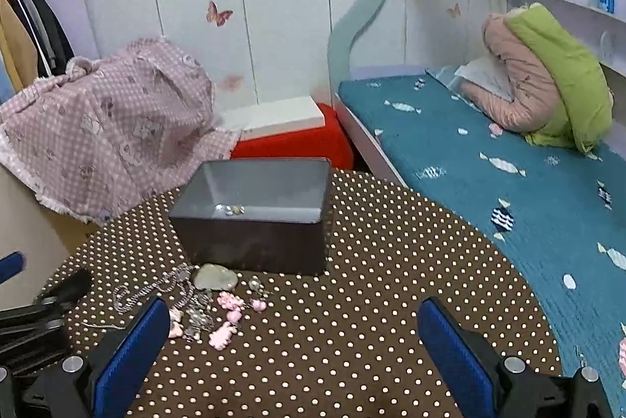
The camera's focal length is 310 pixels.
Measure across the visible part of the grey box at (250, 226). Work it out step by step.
True span ~ 11.6 cm
Edges: (250, 159), (250, 270)
Span in pixels = 270 - 159 = 111 px
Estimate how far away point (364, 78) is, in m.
1.469
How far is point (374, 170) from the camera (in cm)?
111.6
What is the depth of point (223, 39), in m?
1.275
